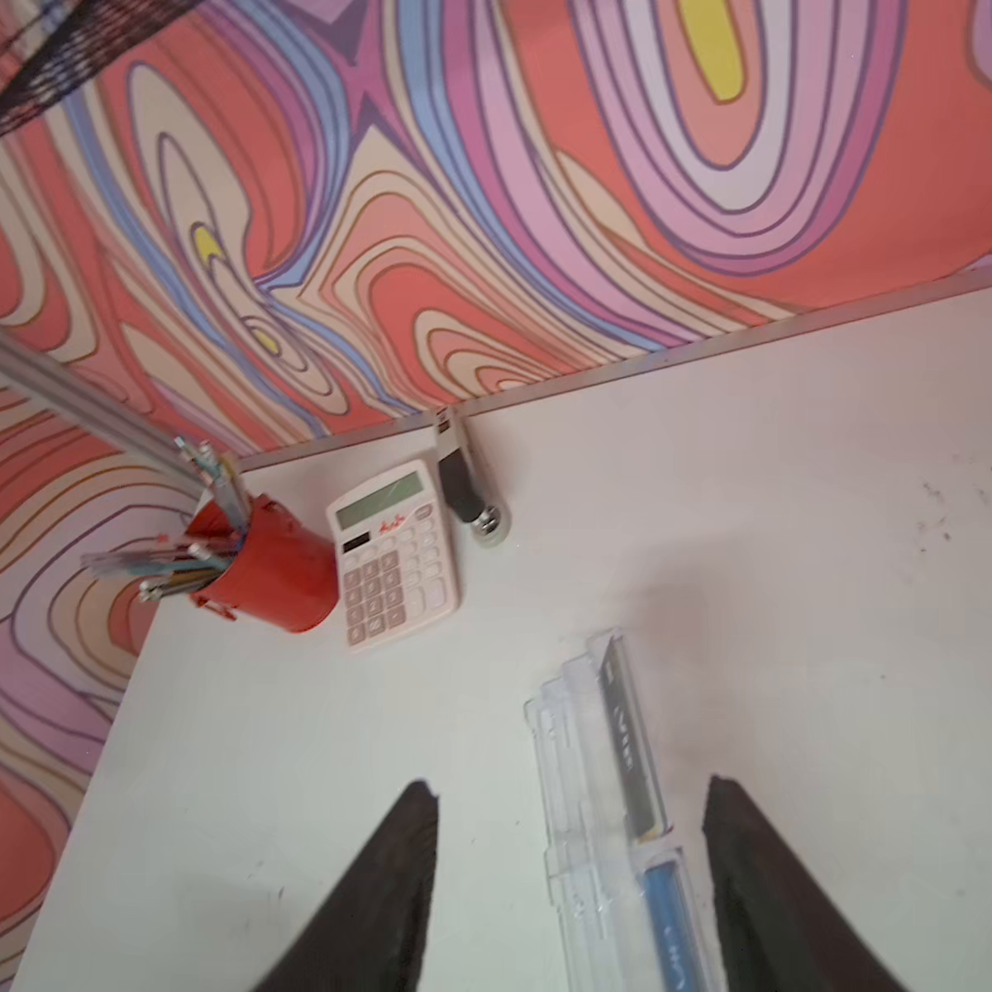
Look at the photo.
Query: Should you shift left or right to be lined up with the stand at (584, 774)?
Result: Should be right.
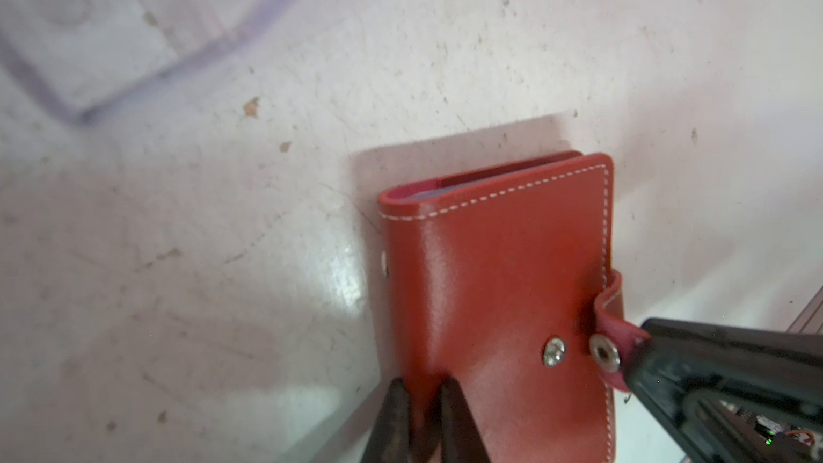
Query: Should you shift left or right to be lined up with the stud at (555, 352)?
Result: Should be right.
